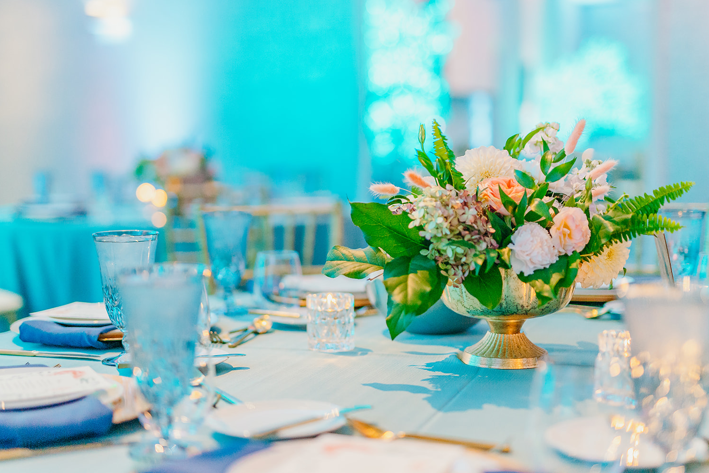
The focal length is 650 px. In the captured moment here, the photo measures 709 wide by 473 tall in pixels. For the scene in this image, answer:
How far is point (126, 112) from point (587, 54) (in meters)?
4.67

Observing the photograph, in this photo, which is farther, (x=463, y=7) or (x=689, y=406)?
(x=463, y=7)

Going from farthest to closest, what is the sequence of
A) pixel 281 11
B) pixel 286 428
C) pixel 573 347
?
pixel 281 11 → pixel 573 347 → pixel 286 428

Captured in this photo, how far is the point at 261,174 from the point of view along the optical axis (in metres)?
6.24

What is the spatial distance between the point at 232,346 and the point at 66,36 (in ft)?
18.2

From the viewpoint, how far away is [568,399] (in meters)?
0.46

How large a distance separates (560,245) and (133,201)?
12.5ft

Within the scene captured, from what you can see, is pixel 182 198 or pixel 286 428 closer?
pixel 286 428

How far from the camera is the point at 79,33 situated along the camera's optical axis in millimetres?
5864

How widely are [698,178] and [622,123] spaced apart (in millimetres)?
2351

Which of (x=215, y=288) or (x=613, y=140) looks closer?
(x=215, y=288)

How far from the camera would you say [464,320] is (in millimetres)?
1133

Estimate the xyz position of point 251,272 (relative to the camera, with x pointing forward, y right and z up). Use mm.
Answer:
(1900, -301, -105)

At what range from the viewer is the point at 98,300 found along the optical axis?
2563mm

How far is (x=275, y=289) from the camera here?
1367 millimetres

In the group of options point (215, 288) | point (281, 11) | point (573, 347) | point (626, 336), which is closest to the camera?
point (626, 336)

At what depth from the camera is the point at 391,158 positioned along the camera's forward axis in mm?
5313

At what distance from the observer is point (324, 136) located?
5.95 metres

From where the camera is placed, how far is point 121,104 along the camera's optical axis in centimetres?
654

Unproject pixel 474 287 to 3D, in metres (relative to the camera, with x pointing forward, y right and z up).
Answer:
(0.85, 0.16, -0.07)

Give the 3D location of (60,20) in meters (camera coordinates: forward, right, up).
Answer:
(5.63, -2.55, 1.87)

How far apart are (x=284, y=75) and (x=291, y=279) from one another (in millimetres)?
5248

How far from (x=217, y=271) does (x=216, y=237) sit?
7 cm
